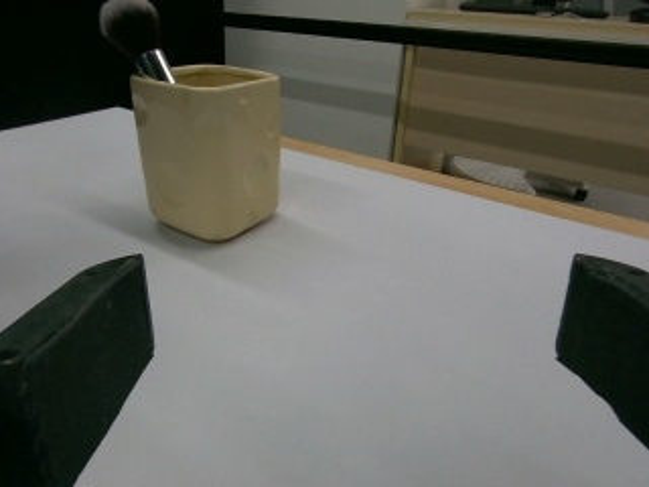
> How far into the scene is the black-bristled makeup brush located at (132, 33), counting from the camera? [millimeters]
about 281 mm
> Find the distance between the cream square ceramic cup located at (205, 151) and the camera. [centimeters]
about 27.8 cm
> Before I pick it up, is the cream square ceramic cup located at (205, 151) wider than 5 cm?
yes
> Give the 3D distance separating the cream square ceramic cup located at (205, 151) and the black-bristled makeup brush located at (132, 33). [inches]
about 3.6 in
